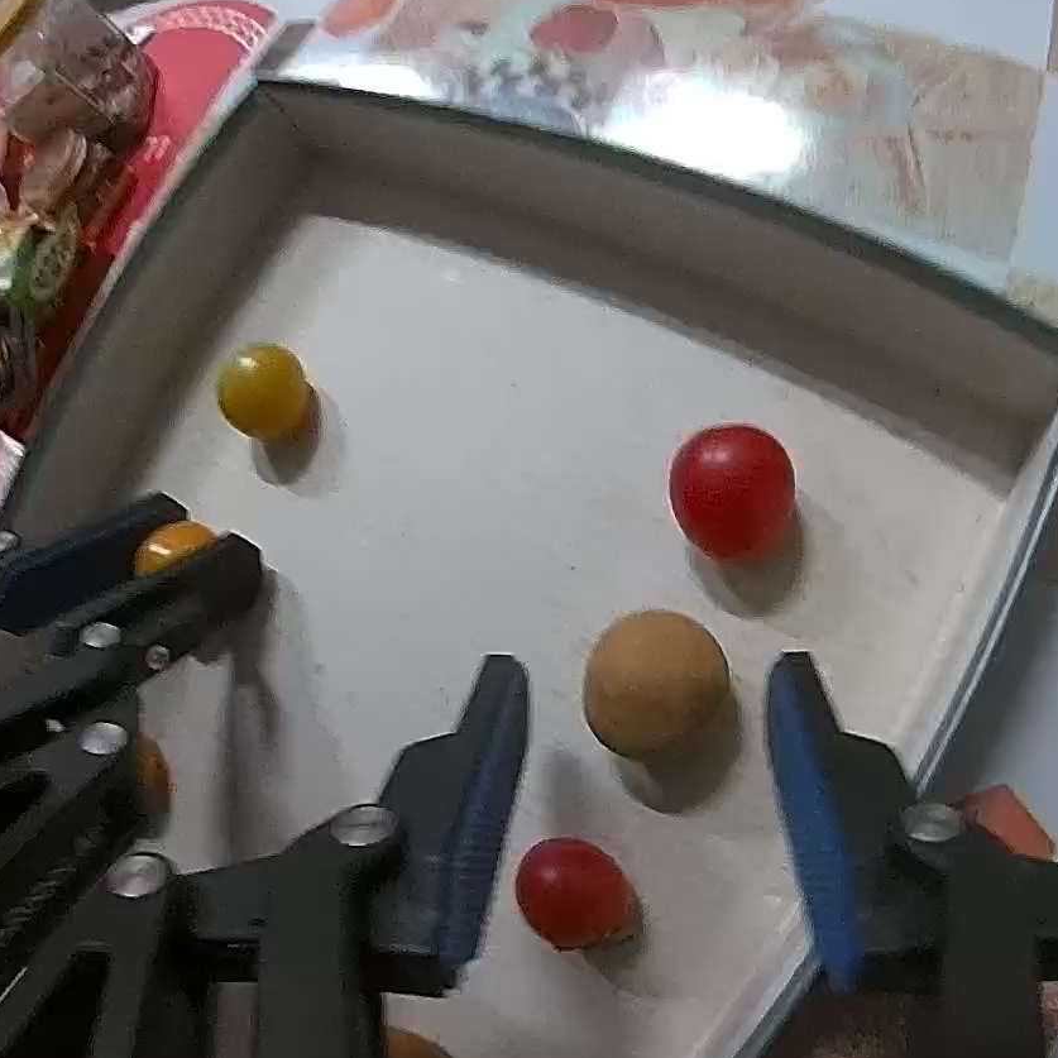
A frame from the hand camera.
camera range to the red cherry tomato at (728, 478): 0.13 meters
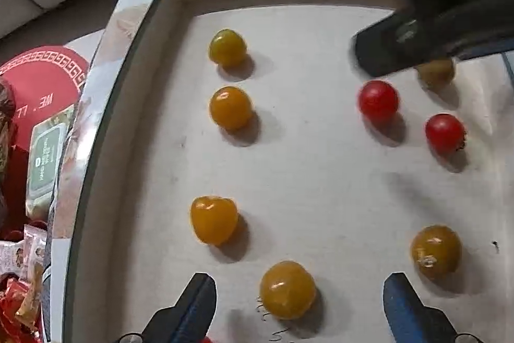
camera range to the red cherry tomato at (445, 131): 0.14 meters
